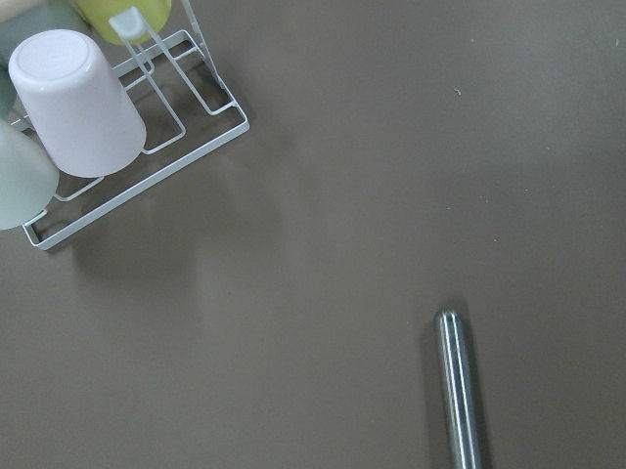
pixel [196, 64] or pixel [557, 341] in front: pixel [557, 341]
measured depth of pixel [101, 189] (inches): 17.0
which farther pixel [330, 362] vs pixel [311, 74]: pixel [311, 74]
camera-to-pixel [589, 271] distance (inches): 15.6
